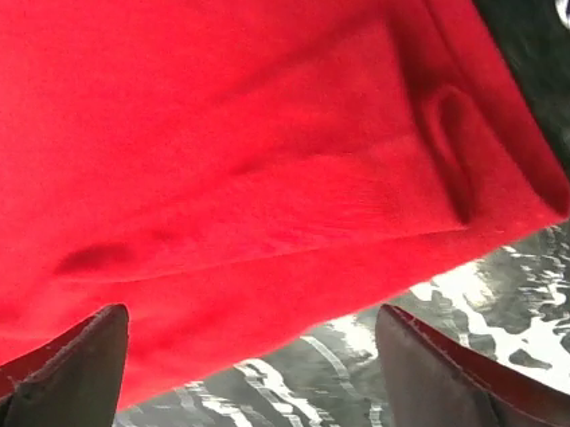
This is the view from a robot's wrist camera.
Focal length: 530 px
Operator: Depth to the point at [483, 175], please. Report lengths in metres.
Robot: 0.175 metres.
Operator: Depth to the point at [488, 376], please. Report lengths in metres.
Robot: 0.091 metres.
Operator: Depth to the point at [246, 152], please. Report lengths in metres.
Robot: 0.218 metres.
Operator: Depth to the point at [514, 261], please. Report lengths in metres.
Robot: 0.199 metres.
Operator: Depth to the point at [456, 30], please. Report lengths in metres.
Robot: 0.168 metres.
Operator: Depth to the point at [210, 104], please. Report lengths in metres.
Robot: 0.215 metres.
